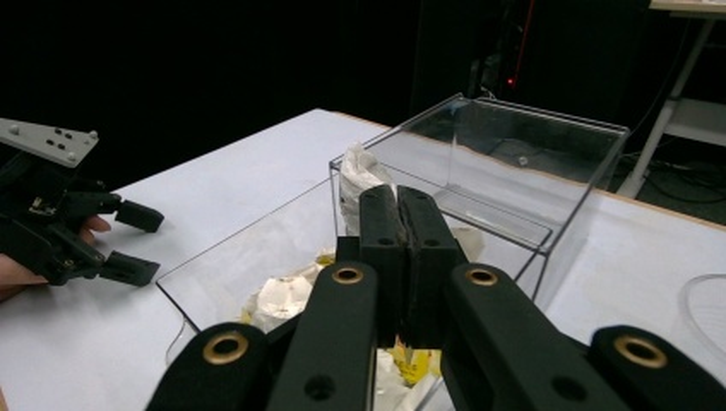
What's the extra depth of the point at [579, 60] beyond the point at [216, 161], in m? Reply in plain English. Seen from the camera, the point at [579, 60] lies further off than the point at [216, 161] by about 0.90 meters.
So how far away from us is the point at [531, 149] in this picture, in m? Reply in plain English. Relative to the camera, the point at [531, 149] sits at a depth of 0.35 meters.
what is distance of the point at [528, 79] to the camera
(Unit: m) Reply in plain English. The point at [528, 79] appears at a camera distance of 1.69 meters.
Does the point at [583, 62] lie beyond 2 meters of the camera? no
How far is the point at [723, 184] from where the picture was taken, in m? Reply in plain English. In camera coordinates, the point at [723, 184] has a depth of 1.61 meters.
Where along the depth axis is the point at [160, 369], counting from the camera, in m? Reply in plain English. From where the picture was taken, the point at [160, 369] is about 0.26 meters away.
